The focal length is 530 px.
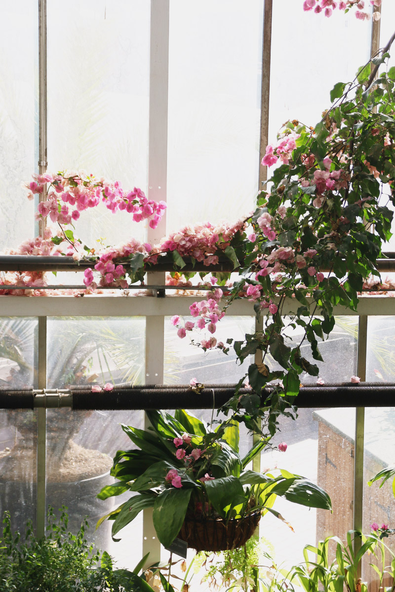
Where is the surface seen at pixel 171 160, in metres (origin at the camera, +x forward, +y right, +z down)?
(2.79, -0.14, -0.72)

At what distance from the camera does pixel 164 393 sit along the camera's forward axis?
2566 mm

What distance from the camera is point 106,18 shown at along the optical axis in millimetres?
2650

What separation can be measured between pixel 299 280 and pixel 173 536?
111 cm

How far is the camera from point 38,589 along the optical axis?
208 centimetres

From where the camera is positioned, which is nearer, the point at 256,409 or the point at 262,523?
the point at 256,409

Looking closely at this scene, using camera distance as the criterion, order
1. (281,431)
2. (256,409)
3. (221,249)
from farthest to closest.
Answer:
(281,431), (221,249), (256,409)

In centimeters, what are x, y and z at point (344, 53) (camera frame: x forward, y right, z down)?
(294, 82, -135)

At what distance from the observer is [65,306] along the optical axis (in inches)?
104

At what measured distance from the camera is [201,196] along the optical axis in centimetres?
285

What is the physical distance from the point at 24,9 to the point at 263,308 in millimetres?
1948

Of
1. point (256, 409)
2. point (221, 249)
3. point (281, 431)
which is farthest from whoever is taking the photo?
point (281, 431)

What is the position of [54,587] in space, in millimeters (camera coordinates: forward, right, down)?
(2074, -561, 1145)

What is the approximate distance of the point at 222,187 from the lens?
288 centimetres

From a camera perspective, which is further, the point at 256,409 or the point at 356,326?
the point at 356,326

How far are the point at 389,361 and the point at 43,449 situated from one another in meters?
1.98

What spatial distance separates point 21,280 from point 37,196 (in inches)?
17.9

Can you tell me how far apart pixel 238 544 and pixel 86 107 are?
7.21 feet

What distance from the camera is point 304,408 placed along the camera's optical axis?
298 centimetres

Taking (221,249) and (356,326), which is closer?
(221,249)

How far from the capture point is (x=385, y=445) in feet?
10.0

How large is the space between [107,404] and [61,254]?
2.51 feet

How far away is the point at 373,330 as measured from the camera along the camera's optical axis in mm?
3051
